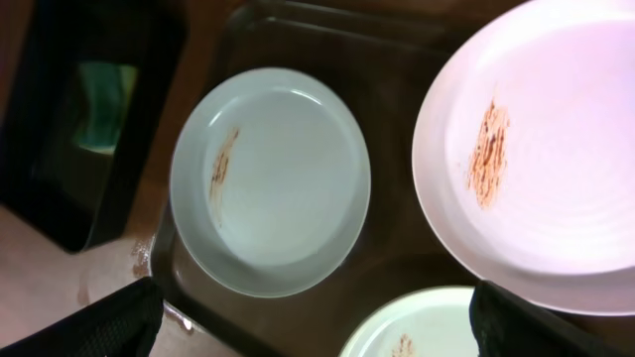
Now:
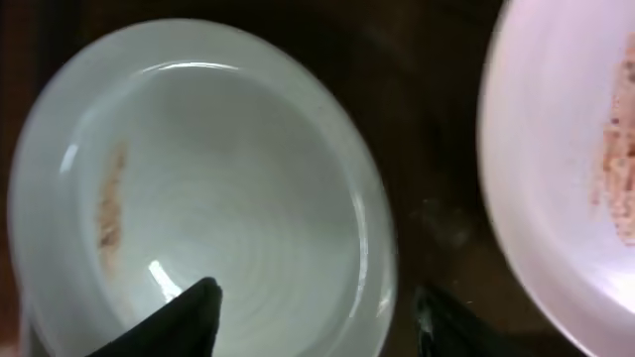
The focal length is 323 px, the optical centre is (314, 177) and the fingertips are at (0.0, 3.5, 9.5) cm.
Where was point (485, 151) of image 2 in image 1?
[413, 147]
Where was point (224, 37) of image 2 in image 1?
[309, 81]
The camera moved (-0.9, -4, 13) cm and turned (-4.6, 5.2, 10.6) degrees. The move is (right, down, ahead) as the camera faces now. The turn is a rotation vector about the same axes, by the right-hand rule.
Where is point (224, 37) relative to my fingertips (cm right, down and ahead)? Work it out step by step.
Same point in image 1: (309, 81)
Lens distortion: small
Corrected for the turn = (309, 81) rotated by (4.6, -5.2, -10.6) degrees = (258, 57)
Shift in x = 258 - 224 = 34 px
Pixels from centre = 258 - 314 = -56 px
Depth = (focal length × move right - pixels from centre × move ahead) / shift = (323 × (-0.9) - (-56) × 13) / 34 = (-290.7 - (-728)) / 34 = 437.3 / 34 = 12.9 cm
Right of the camera = (x - centre x) × depth / focal length = (224 - 314) × 12.9 / 323 = -3.6 cm
Down from the camera = (y - centre y) × depth / focal length = (37 - 177) × 12.9 / 323 = -5.6 cm
Offset = (right, down, depth) - fingertips = (-3.6, -5.6, 12.9) - (0.0, 3.5, 9.5) = (-3.6, -9.1, 3.4) cm
Is that point where the fingertips would close? no
